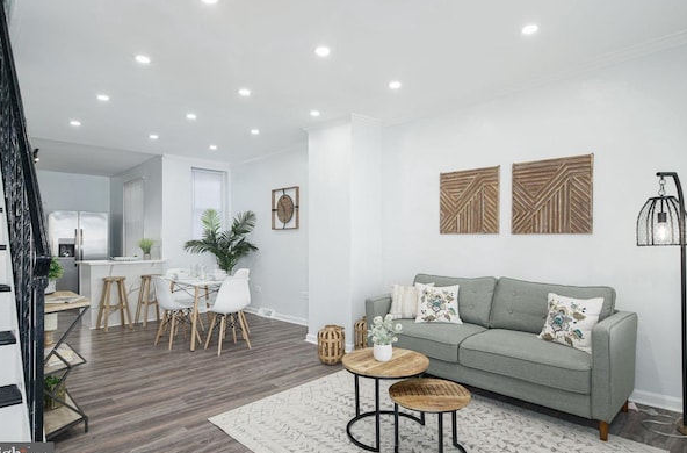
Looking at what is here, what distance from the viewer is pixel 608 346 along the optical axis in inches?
103

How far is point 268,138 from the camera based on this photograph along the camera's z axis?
234 inches

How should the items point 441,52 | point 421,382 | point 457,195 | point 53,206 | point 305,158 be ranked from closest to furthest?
point 421,382 < point 441,52 < point 457,195 < point 305,158 < point 53,206

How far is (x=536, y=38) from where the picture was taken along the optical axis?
299cm

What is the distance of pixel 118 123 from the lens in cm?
514

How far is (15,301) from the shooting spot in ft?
6.24

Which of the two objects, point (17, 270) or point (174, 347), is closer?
point (17, 270)

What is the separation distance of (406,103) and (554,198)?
5.97ft

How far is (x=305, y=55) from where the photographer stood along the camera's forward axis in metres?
3.23

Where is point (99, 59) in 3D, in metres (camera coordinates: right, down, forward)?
(-2.00, -1.36, 3.29)

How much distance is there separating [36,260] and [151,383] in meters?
2.60

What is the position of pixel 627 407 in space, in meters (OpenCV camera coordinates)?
(2.20, 1.40, 3.11)

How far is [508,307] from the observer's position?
3.65 meters

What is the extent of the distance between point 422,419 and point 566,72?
3.16 metres

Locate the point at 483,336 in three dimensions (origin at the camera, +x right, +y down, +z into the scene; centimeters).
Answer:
(118, 92, 338)

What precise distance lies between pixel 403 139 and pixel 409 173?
429 mm

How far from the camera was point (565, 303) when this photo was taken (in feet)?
10.4

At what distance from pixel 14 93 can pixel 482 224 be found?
12.6ft

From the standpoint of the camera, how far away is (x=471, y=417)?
3020mm

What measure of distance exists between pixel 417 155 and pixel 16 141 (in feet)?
12.2

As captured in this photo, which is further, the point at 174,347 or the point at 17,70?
the point at 174,347

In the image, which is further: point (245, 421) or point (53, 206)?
point (53, 206)

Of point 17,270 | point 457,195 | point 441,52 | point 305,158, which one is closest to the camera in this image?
point 17,270
